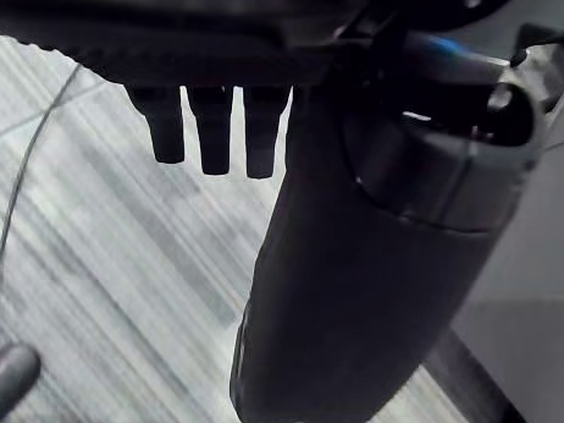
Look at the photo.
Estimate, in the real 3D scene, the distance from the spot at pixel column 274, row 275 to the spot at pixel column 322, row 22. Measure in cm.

That's roughly 5.4 cm.

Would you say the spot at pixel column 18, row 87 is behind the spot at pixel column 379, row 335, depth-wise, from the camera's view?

Yes.

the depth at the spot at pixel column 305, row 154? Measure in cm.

It's 6.9 cm away.

